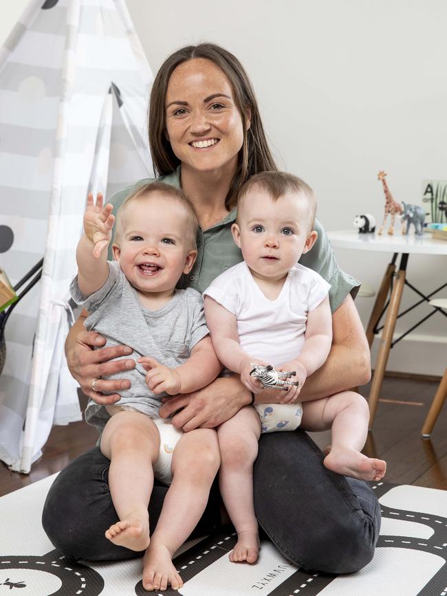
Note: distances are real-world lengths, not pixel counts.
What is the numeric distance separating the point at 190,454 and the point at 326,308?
0.44 m

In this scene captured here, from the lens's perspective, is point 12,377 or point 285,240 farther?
point 12,377

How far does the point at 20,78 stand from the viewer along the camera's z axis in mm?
2645

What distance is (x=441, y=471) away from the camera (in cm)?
230

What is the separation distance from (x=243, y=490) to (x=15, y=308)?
137 centimetres

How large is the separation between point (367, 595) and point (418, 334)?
7.20ft

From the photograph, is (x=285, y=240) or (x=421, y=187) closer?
(x=285, y=240)

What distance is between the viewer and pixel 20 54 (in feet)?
8.65

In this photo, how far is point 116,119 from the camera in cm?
292

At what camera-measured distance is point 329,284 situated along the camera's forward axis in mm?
1785

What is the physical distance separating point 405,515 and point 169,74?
3.89 feet

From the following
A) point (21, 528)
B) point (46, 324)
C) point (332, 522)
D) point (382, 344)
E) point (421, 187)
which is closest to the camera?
point (332, 522)

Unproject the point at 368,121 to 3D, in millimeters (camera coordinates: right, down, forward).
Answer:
(654, -795, 3494)

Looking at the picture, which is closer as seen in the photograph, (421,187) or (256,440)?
(256,440)

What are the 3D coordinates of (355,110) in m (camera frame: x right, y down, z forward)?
(0.59, -0.85, 3.51)

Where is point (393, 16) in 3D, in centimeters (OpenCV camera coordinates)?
(74, -123, 339)

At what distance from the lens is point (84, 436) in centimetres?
258

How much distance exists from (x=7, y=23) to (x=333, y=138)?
1756 mm

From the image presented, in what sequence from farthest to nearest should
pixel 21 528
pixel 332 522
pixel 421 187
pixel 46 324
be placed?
pixel 421 187 → pixel 46 324 → pixel 21 528 → pixel 332 522

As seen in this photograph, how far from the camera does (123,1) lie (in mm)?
2895

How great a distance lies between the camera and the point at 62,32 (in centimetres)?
267

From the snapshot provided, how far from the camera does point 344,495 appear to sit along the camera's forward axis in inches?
60.8

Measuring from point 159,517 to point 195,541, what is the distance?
0.75 ft
